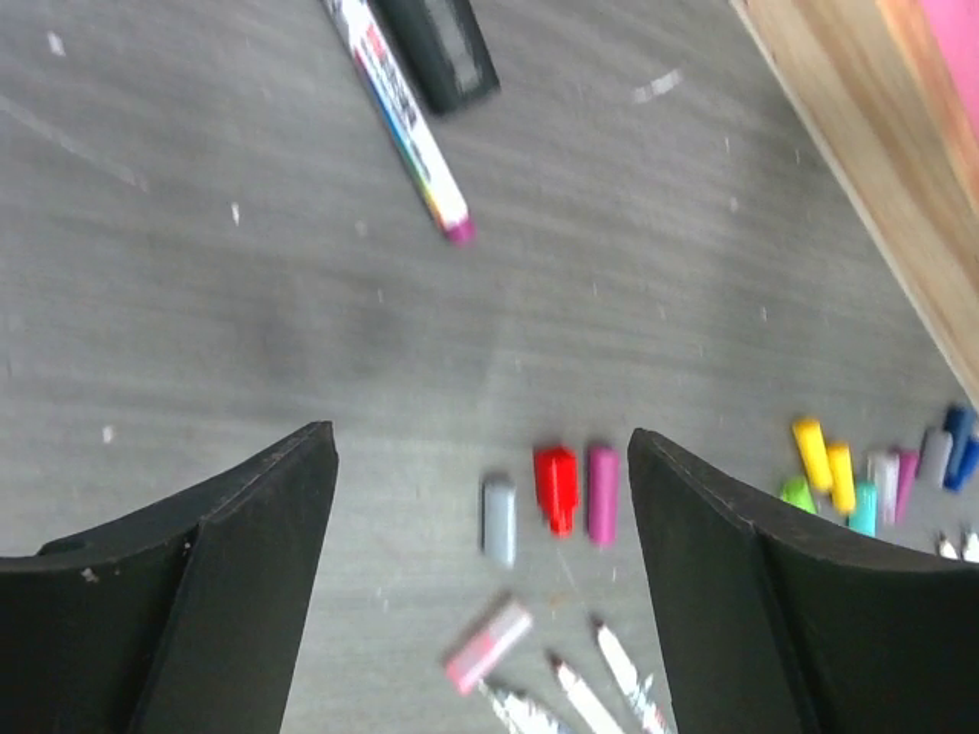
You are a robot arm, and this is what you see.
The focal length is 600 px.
From the look of it, the stubby black marker is 18 cm from the camera.
The red cap at x=556, y=467 sits 23 cm from the camera.
Along the camera's viewing axis, the magenta cap at x=603, y=459 is 24 cm out.
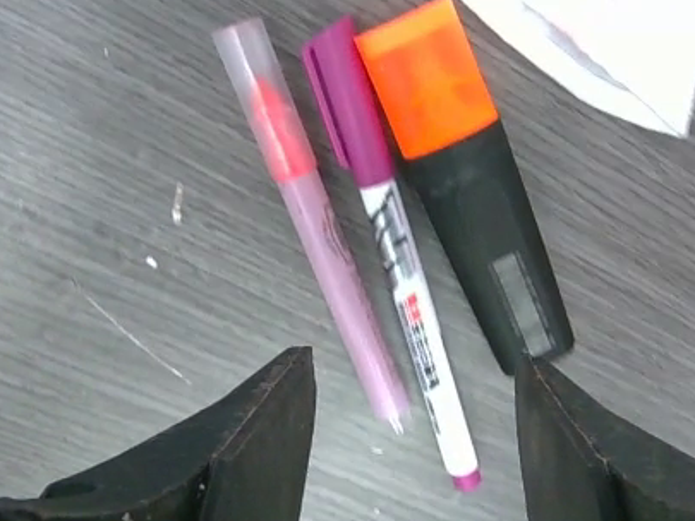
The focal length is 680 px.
From the look of it, the purple cap at x=337, y=76 is 17 cm from the camera.
